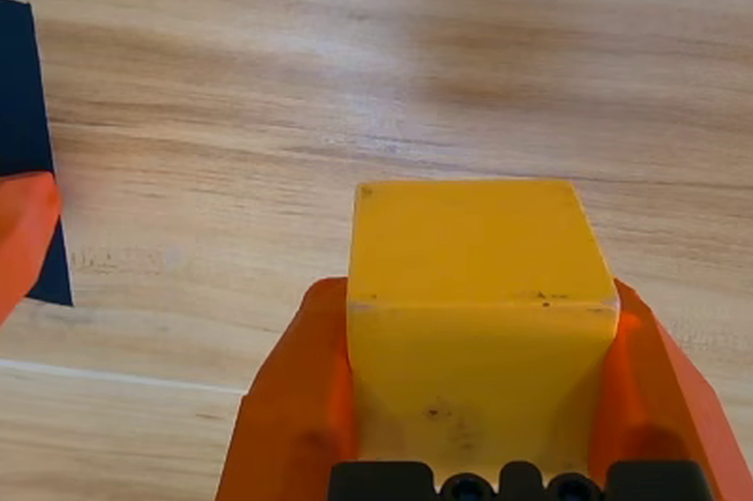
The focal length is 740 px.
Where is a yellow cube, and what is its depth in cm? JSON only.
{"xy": [484, 306], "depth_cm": 11.6}
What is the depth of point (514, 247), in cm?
12.7
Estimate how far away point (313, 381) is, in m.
0.112
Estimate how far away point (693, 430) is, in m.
0.099
